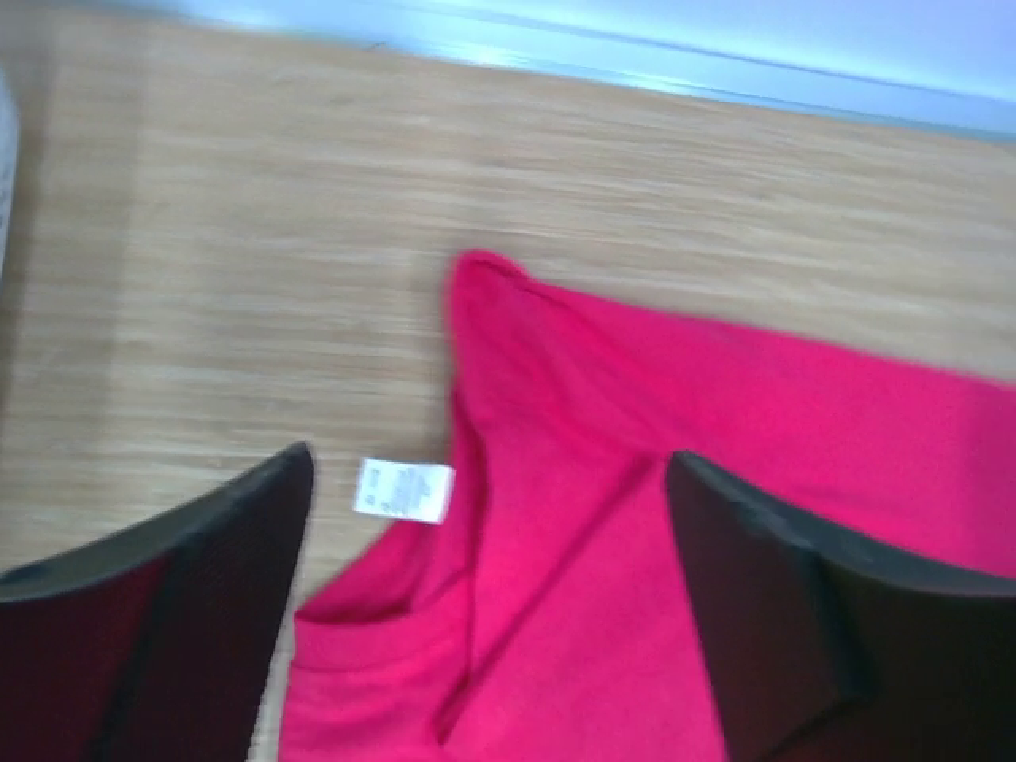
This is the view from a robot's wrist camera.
The real width of the white label located at 392,491 is roughly 2.5cm.
The camera is separated from the red cloth located at 519,631 by 28.9cm.
The red cloth located at 519,631 and the white label located at 392,491 sit about 8.8cm from each other.
The actual length of the white label located at 392,491 is close to 4.3cm.
